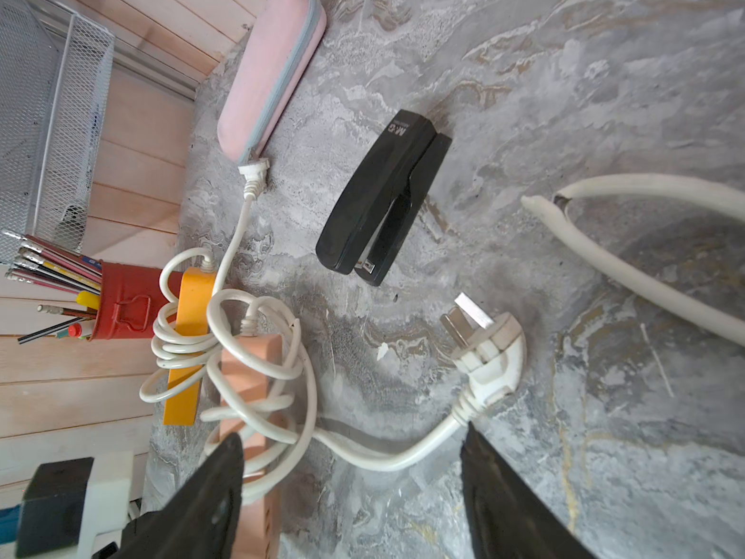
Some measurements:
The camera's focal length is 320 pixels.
what depth is the red metal pencil cup at
Give it in mm. Tell me briefly. Around 389 mm.
What's the hand-relative offset to the black stapler seen at (384, 194)? Give it in mm. Reply in plain English. 15 mm to the right, 41 mm up and 123 mm forward, gripper frame.
Where's the red metal pencil cup relative to the claw, left or right? Answer in a sentence. I'm going with left.
